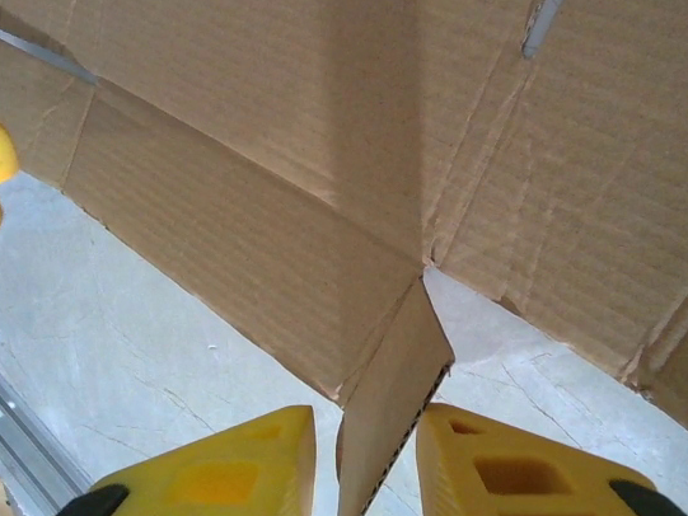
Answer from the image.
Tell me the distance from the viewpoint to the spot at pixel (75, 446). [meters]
Roughly 0.260 meters from the viewpoint.
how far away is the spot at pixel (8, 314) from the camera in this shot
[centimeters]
The camera is 26.9 centimeters from the spot at pixel (8, 314).
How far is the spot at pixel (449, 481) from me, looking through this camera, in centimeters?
Depth: 6.4 centimeters.
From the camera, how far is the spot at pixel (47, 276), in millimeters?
It's roughly 239 millimeters from the lens.
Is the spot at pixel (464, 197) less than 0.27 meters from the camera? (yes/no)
yes
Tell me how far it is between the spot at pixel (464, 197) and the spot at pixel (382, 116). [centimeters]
Estimated: 3.1 centimeters.
